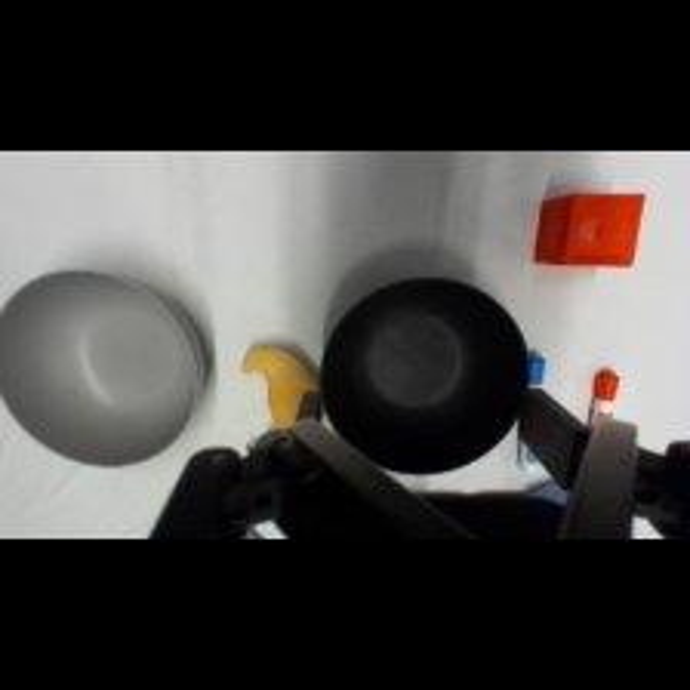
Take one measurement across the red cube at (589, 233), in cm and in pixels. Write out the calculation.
Actual size ≈ 5.3 cm
Edge pixels: (589, 195), (589, 266)
Size in pixels = 266 - 195 = 71 px
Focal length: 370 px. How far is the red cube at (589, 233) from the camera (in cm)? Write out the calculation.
Distance = focal length × actual size / size in pixels = 370 × 5.3 / 71 = 27.6 cm
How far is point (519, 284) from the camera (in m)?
0.349
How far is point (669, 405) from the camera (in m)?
0.373
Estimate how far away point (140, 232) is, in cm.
34.1
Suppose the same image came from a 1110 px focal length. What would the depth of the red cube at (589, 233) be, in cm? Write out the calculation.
Distance = focal length × actual size / size in pixels = 1110 × 5.3 / 71 = 82.9 cm
